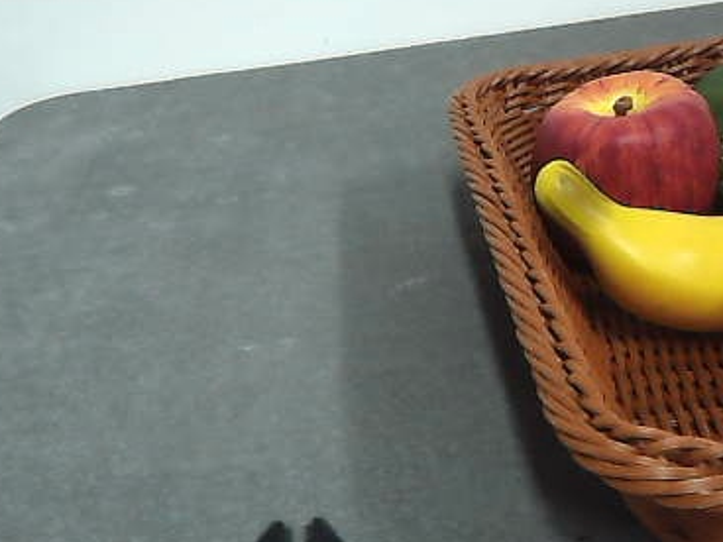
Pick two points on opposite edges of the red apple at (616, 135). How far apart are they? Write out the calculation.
Actual size ≈ 6.4 cm
Edge pixels: (542, 127), (719, 147)
Size in pixels = √((719 - 542)² + (147 - 127)²) = 178 px
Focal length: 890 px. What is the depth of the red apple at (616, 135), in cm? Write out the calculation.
Depth = focal length × actual size / size in pixels = 890 × 6.4 / 178 = 32.0 cm
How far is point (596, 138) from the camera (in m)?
0.325
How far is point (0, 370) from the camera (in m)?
0.387
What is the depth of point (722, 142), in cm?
35.4
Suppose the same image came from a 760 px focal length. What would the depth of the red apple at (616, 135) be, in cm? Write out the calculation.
Depth = focal length × actual size / size in pixels = 760 × 6.4 / 178 = 27.3 cm
